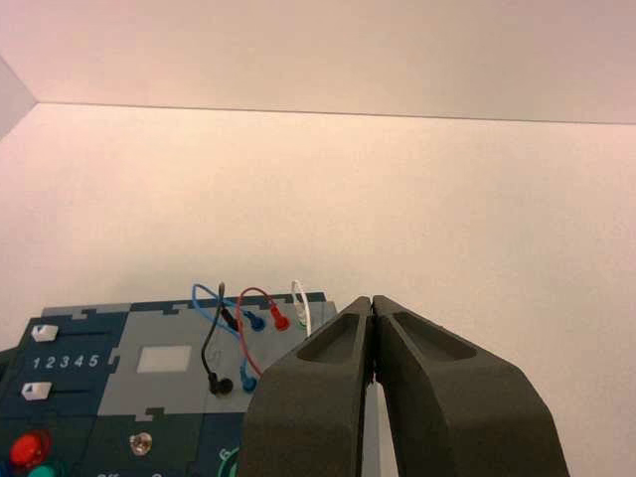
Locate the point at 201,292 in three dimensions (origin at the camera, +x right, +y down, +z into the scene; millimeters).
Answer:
(-144, 67, 537)

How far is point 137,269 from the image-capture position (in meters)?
0.58

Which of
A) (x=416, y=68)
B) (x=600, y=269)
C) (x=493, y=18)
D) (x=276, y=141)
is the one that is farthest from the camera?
(x=276, y=141)

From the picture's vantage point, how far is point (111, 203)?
66.4 cm

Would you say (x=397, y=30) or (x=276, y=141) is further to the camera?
(x=276, y=141)

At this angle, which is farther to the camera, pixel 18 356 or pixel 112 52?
pixel 112 52

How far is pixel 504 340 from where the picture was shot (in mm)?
428

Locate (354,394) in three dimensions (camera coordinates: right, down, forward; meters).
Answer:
(0.007, 0.028, 0.075)

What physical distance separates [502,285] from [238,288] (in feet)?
1.03

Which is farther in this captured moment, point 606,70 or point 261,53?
point 261,53

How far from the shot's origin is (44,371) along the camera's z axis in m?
0.42

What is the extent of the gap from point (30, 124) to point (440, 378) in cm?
97.6

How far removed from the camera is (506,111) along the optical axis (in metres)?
0.60

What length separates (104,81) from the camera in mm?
776

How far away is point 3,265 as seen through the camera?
632mm

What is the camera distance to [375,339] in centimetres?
12.8

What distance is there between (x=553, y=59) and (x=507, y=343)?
0.37m

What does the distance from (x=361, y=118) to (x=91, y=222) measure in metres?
0.44

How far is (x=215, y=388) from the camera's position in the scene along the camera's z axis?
371mm

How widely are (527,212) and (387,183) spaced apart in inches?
7.29

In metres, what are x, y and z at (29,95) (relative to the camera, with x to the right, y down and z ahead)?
(-0.555, -0.276, 0.851)

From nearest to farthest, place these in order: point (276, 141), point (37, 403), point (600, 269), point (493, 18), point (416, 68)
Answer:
point (37, 403)
point (600, 269)
point (493, 18)
point (416, 68)
point (276, 141)

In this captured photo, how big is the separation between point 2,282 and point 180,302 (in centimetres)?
34.9
